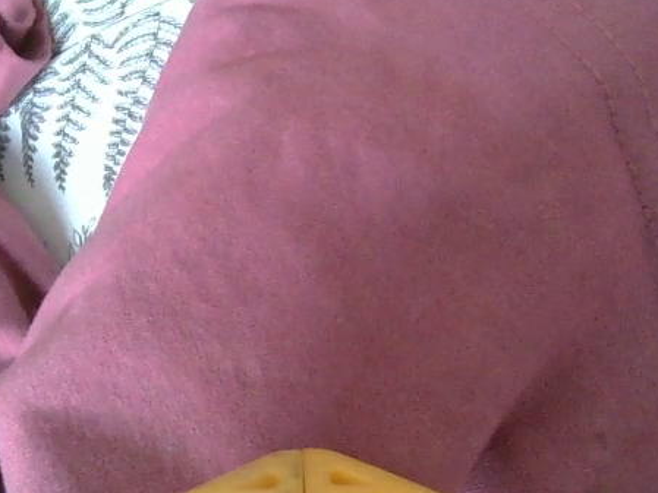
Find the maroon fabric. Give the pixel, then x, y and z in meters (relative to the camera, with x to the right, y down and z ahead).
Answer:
(408, 202), at (0.014, -0.008, 0.107)

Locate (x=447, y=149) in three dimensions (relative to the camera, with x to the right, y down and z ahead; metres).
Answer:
(0.022, -0.018, 0.109)

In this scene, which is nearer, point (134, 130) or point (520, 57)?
point (520, 57)

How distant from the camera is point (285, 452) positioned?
0.286 feet

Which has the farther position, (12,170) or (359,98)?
(12,170)

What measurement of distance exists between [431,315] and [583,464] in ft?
0.125

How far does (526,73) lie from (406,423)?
0.227 feet

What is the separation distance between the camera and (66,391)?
0.095 m

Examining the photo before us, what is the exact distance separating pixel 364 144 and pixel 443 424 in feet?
0.174

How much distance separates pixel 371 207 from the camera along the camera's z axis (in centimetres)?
10.6

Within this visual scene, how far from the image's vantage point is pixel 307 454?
0.087 metres

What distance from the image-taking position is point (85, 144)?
0.523 ft

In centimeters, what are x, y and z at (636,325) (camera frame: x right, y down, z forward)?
(5.6, 1.5, 10.7)

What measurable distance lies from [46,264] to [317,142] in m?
0.090

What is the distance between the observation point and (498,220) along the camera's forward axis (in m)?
0.108

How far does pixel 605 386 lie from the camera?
106mm

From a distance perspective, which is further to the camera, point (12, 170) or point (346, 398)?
point (12, 170)

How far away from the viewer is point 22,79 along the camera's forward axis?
0.168m
